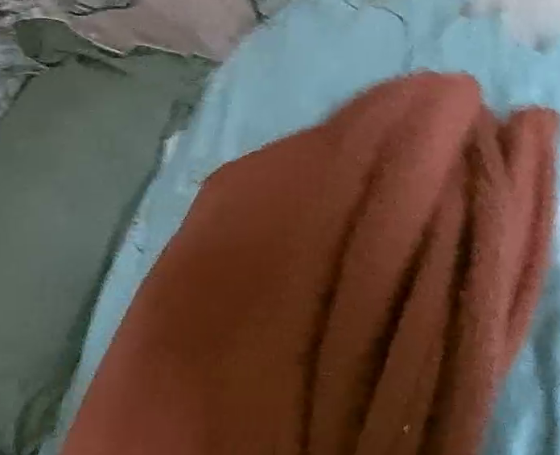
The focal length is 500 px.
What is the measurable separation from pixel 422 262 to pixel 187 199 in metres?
0.37

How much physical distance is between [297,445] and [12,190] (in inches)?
23.90

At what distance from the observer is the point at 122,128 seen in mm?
627

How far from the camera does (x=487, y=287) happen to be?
106 mm

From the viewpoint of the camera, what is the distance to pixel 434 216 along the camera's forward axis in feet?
0.44

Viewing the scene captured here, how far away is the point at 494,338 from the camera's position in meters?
0.10

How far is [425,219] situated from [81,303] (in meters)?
0.52

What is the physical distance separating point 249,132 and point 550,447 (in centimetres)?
34.4

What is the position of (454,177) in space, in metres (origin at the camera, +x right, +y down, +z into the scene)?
(0.051, -0.016, 0.141)

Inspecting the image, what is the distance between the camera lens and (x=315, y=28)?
394 millimetres

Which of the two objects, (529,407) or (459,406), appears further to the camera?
(529,407)

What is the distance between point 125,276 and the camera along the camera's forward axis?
540mm

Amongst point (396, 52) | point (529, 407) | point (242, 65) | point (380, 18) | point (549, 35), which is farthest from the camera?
point (242, 65)

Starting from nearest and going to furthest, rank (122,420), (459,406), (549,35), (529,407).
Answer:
(459,406) < (529,407) < (549,35) < (122,420)

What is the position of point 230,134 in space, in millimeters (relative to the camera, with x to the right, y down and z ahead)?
(-45, -85, 442)

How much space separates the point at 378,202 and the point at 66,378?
1.749ft

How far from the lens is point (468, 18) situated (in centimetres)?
23.8

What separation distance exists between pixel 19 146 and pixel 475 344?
672 mm

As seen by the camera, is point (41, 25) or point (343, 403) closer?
point (343, 403)

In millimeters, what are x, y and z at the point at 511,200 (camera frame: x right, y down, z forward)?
(59, -9, 118)

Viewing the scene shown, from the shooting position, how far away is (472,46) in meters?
0.23

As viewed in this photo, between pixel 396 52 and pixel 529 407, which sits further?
pixel 396 52

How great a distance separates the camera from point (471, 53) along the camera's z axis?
224mm
